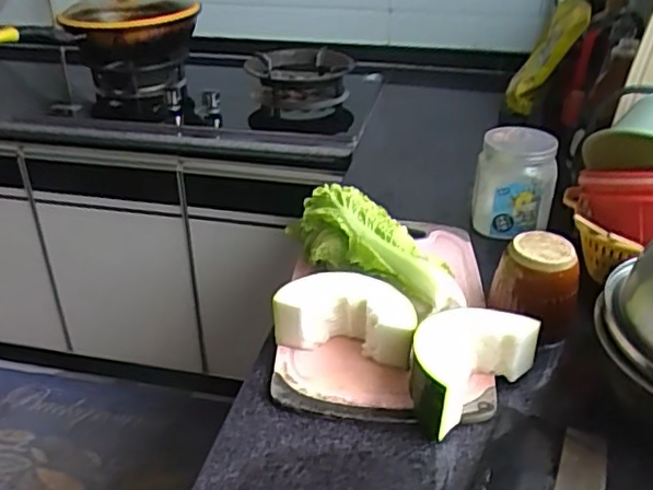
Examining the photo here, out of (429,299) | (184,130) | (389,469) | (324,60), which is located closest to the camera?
(389,469)

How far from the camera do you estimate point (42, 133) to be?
52.37 inches

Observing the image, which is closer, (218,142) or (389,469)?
(389,469)

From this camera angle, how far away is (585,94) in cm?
117.4

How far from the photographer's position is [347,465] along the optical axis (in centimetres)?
60.5

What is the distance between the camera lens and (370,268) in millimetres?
749

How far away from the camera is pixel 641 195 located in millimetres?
751

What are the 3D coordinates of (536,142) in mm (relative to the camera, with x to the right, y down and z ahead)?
(291, -142, 908)

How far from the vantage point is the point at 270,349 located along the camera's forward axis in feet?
2.433

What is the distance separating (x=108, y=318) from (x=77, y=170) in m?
0.437

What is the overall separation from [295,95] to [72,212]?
583 mm

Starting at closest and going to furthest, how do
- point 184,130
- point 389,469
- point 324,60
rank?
point 389,469, point 184,130, point 324,60

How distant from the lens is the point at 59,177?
1439mm

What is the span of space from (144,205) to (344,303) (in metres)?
0.856

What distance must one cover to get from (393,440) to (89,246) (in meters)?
1.148

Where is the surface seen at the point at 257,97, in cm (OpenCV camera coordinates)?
(-15.9, -34.0, 151.0)

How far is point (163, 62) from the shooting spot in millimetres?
1467

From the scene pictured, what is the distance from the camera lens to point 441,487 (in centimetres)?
58.3

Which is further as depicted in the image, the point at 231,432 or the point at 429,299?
the point at 429,299

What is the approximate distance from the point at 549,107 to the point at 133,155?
2.795 feet

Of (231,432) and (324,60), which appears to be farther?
(324,60)

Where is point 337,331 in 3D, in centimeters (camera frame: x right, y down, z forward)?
(1.2, 9.8, 73.8)

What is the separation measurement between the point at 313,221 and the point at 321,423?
298 mm
